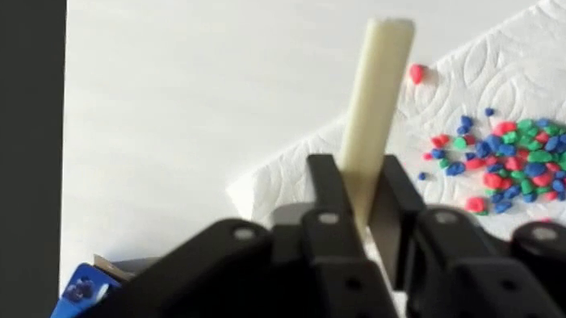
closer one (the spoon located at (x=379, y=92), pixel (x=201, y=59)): the spoon located at (x=379, y=92)
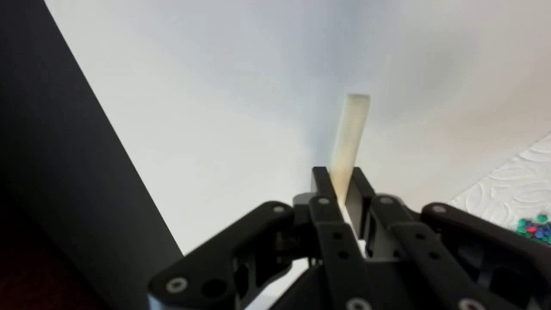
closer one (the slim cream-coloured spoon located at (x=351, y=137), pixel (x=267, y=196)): the slim cream-coloured spoon located at (x=351, y=137)
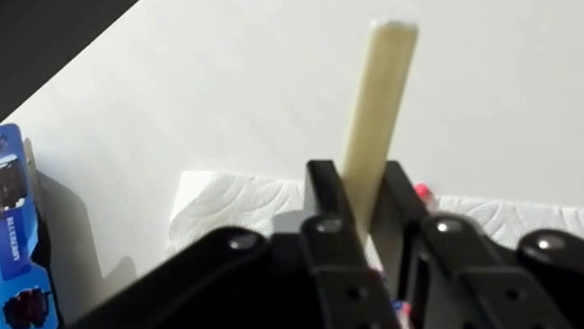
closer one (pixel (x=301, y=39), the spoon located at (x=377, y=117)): the spoon located at (x=377, y=117)
